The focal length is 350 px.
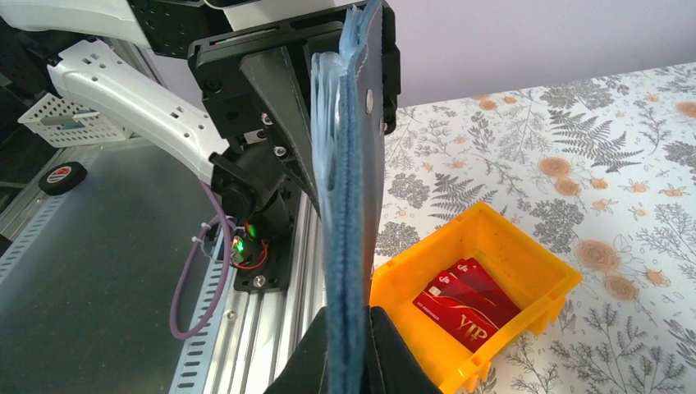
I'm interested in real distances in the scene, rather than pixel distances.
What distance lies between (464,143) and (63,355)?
61.4 cm

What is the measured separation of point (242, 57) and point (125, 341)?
42.0cm

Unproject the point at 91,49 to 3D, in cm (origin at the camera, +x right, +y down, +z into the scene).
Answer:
(-27.7, -16.2, 37.4)

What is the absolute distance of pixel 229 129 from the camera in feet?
0.613

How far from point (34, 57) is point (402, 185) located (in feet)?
1.458

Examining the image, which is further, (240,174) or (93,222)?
(93,222)

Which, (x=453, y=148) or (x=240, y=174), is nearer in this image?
(x=240, y=174)

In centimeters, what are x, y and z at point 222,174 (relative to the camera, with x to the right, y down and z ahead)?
(-13.7, -2.8, 38.2)

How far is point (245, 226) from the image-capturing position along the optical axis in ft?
1.518

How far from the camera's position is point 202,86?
0.159 meters

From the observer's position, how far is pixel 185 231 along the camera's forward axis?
20.85 inches

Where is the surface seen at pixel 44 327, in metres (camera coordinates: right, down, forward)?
(-0.399, 0.167, 0.457)

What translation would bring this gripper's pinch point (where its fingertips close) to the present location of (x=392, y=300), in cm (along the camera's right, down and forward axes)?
(4.3, 7.1, 27.5)

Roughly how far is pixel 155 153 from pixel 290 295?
1.478ft

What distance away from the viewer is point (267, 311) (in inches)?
16.54

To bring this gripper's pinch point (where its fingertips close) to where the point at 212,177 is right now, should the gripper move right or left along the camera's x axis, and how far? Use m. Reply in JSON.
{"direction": "left", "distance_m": 0.153}

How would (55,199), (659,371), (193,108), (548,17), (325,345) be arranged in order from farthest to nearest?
(55,199) → (548,17) → (193,108) → (659,371) → (325,345)

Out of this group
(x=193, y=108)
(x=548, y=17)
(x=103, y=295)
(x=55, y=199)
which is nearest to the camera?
(x=193, y=108)

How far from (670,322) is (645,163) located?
229 millimetres

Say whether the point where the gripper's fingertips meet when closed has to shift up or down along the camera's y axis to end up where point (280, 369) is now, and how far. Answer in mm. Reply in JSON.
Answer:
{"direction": "down", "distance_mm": 146}

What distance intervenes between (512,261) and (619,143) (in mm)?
295

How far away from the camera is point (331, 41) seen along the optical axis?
0.150 meters

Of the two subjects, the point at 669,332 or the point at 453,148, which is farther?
the point at 453,148

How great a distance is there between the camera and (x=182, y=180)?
2.008 ft

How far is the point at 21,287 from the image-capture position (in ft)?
1.677

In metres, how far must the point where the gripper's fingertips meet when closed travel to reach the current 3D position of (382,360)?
0.033

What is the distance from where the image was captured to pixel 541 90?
0.612m
